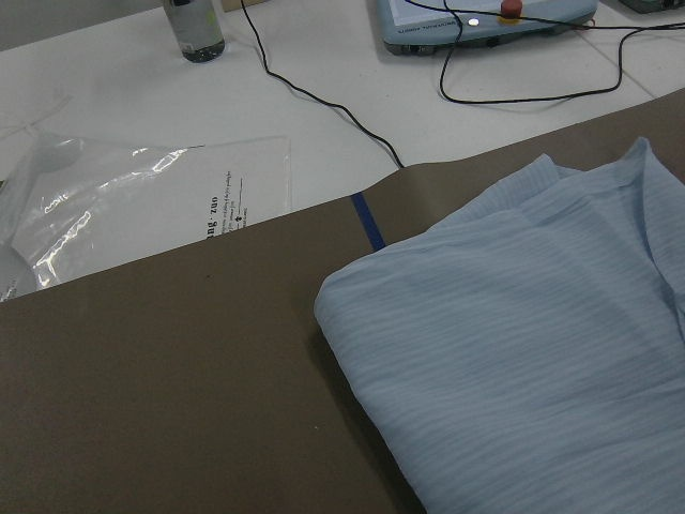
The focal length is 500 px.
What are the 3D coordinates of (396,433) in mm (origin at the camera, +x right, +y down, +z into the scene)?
(30, 97, 279)

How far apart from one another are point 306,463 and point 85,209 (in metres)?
0.423

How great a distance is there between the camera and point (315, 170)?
23.44 inches

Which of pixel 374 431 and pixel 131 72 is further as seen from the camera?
pixel 131 72

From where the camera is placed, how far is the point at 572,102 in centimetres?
61.5

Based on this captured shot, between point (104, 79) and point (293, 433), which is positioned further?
point (104, 79)

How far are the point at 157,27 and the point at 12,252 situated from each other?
52.2 cm

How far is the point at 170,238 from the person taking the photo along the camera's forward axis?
1.819ft

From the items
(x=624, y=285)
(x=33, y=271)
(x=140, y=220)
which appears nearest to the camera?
(x=624, y=285)

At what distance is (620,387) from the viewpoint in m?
0.299

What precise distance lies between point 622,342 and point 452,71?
0.480 metres

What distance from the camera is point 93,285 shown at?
399mm

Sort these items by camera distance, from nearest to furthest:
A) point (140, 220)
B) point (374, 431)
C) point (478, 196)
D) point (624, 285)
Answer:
1. point (374, 431)
2. point (624, 285)
3. point (478, 196)
4. point (140, 220)

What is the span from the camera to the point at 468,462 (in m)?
0.266

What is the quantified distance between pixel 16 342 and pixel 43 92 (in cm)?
56.3

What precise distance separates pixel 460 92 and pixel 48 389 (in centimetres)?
56.3

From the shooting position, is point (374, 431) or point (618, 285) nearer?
point (374, 431)

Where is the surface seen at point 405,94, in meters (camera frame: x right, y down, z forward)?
(0.082, -0.219, 0.662)

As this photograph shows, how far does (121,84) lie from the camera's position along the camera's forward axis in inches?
30.11

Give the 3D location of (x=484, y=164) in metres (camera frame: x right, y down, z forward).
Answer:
(0.121, -0.082, 0.427)

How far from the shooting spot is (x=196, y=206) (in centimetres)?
58.1

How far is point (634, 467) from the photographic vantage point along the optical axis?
0.893ft

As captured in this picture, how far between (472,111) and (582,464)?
460mm
